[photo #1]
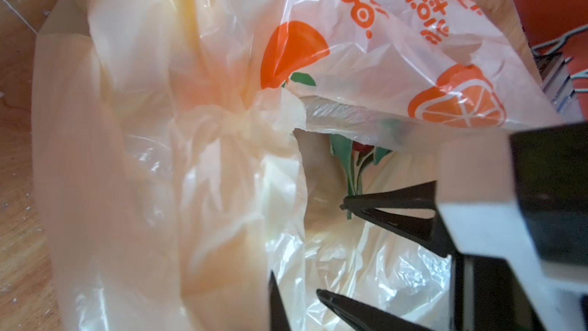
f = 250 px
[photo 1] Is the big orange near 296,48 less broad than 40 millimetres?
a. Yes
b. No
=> a. Yes
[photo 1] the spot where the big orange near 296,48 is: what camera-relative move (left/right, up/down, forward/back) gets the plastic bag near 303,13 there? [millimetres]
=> left 4 millimetres; down 18 millimetres; back 3 millimetres
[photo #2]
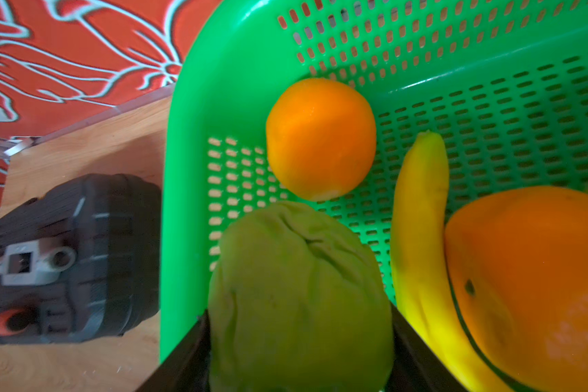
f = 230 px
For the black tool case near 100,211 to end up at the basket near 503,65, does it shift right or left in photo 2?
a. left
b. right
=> b. right
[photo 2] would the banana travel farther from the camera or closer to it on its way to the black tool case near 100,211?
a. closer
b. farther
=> b. farther
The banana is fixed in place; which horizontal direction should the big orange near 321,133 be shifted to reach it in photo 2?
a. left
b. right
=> b. right
